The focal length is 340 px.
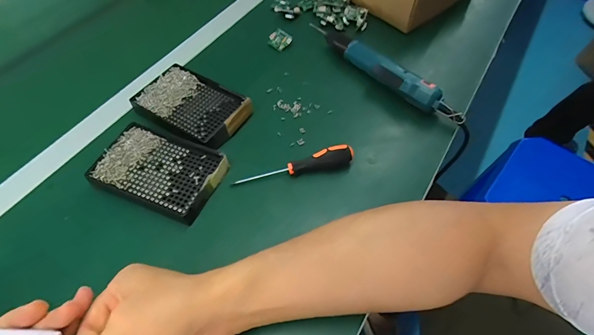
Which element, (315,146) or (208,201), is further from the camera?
(315,146)

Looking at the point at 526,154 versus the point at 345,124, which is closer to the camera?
the point at 345,124

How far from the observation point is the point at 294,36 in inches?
21.66

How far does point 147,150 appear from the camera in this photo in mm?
419

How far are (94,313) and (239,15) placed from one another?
1.652 ft

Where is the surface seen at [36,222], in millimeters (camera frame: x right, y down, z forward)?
(-278, 59, 367)

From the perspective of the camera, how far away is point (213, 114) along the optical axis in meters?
0.453

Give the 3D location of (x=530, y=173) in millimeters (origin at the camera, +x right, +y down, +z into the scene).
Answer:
(593, 14, 871)

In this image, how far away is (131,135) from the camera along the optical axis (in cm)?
42.5

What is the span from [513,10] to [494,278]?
541mm

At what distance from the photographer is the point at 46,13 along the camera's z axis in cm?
65.4

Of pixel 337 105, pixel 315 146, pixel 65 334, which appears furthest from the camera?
pixel 337 105

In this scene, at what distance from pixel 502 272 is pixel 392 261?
0.096 m

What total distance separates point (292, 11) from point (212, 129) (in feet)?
0.934

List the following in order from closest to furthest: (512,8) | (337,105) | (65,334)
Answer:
(65,334), (337,105), (512,8)

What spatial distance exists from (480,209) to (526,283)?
6.9cm

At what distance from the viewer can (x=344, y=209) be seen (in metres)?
0.418

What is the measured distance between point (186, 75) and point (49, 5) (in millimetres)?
392

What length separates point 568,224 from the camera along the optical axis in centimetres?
25.4

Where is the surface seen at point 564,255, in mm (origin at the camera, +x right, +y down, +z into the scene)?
(191, 63, 245)

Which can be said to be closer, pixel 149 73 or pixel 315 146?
pixel 315 146

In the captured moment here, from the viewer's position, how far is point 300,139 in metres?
0.446

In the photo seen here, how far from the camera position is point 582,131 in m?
1.283
